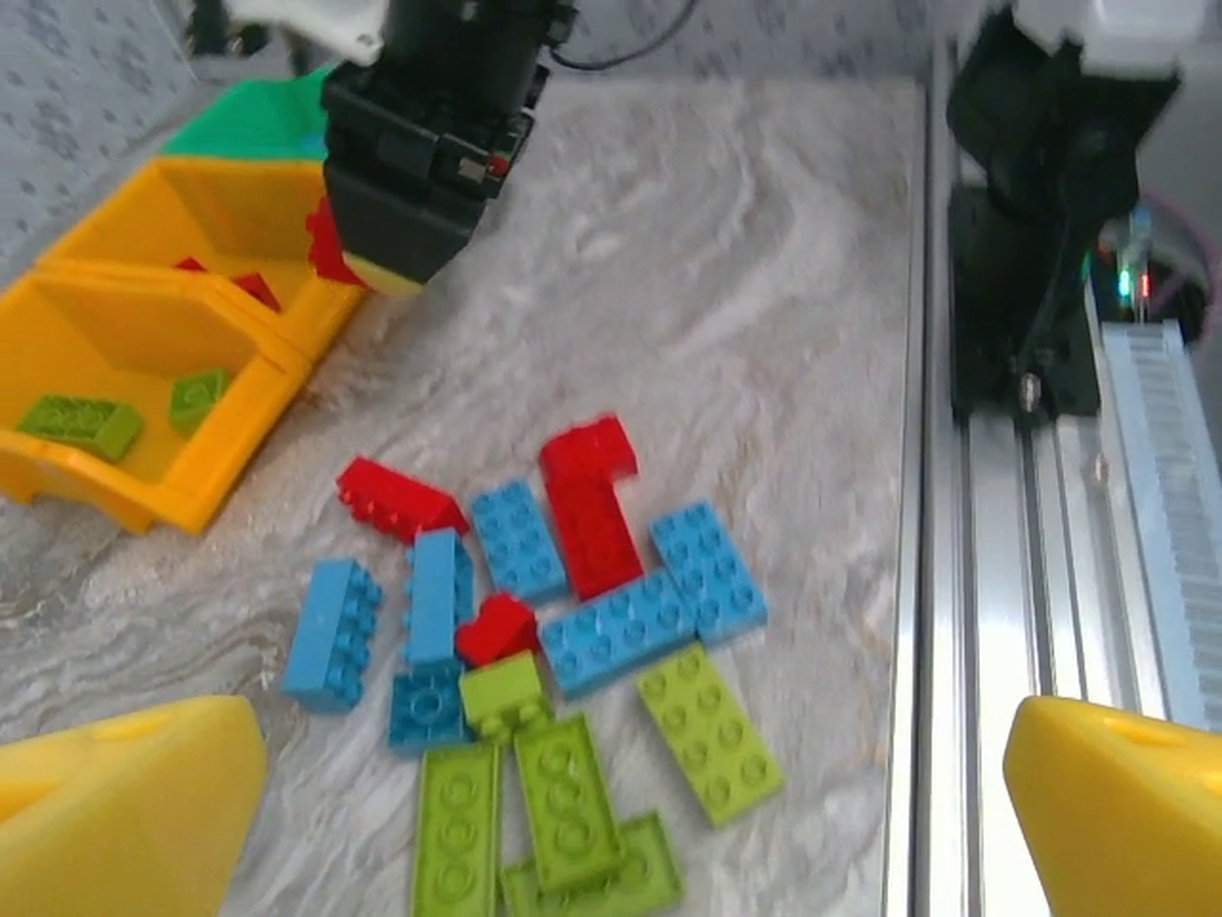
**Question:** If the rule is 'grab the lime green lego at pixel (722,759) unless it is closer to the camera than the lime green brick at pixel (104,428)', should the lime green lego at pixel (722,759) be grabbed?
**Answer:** No.

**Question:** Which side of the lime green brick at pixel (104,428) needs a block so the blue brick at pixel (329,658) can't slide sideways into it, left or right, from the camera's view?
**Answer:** Right.

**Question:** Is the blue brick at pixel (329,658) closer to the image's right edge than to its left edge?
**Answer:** No.

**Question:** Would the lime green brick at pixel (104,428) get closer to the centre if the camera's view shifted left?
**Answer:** Yes.

